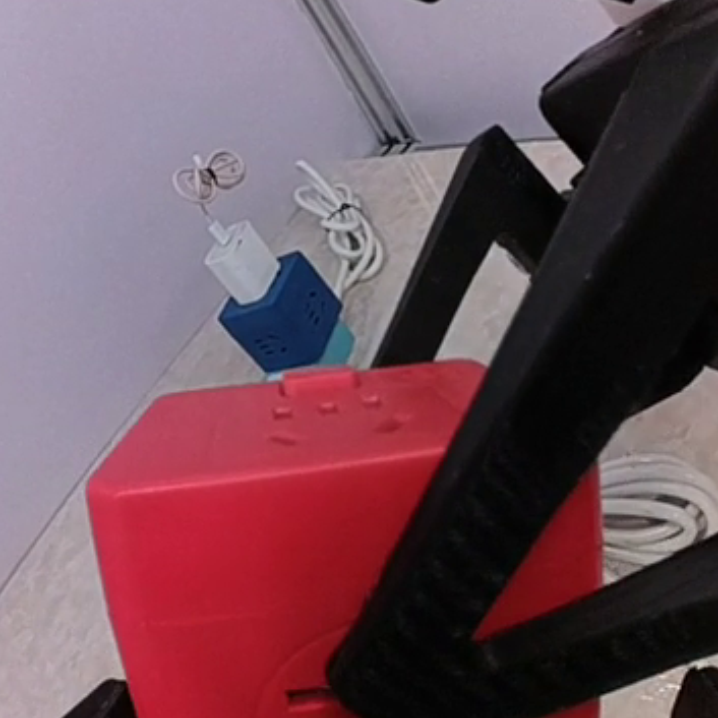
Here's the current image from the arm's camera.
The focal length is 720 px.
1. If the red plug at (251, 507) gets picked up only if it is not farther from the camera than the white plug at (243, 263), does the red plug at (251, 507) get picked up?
Yes
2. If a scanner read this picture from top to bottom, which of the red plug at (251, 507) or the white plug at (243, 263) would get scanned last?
The red plug
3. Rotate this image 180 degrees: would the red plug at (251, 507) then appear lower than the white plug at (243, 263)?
No
